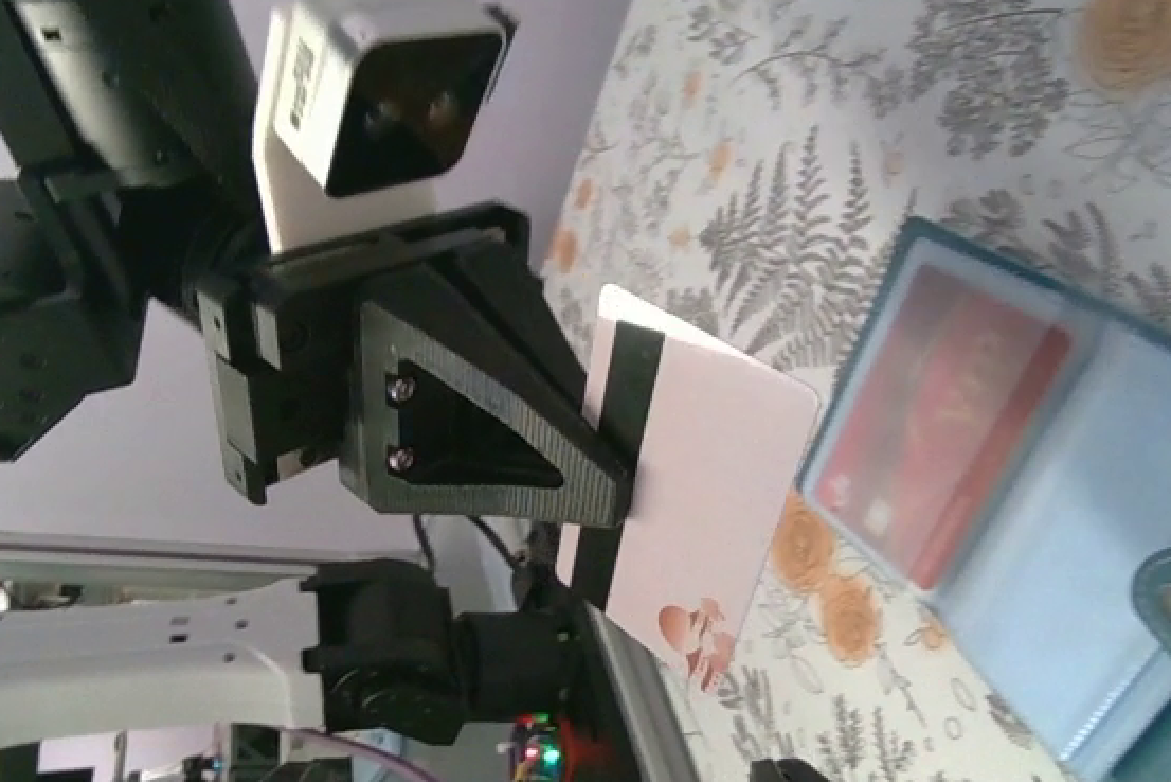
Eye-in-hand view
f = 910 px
1. Starting at the middle of the photo, does the path to the card holder at <1169, 513> head away from or towards the left border?
away from
2. Using column numbers that increase to the right, is the column of the pale VIP card at <708, 418> the bigger number compared with the red credit card at <964, 371>?
no
3. In photo terms, if a rope tied to the red credit card at <964, 371> is pulled leftwards, does the red credit card at <964, 371> move away from the centre or toward the centre?
toward the centre
